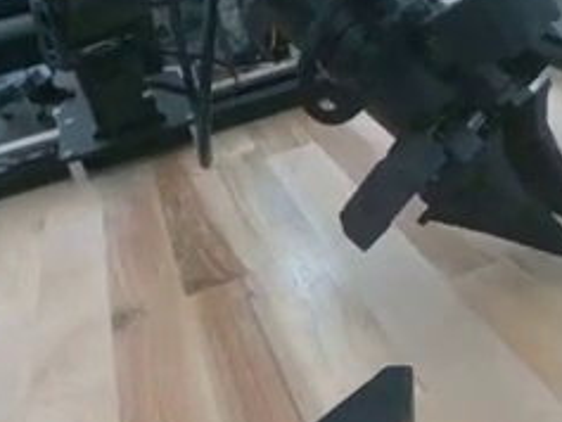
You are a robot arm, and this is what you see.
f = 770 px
Question: How far does the camera sit from the surface at column 164, row 316 (cm)? Answer in JSON.
Answer: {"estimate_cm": 45.7}

Question: Estimate depth: the surface at column 425, row 41. [cm] Answer in JSON.
Answer: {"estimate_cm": 36.5}

Question: How much distance lies between the surface at column 425, row 41 and the surface at column 164, row 316, point to point (cm)? Answer in JSON.
Answer: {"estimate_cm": 21.5}

Question: Estimate depth: the surface at column 174, row 224. [cm] Answer in JSON.
Answer: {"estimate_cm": 57.7}

Question: How far is the surface at column 152, row 328 from me, looking through this camera (cm)? Answer in JSON.
Answer: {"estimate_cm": 44.8}

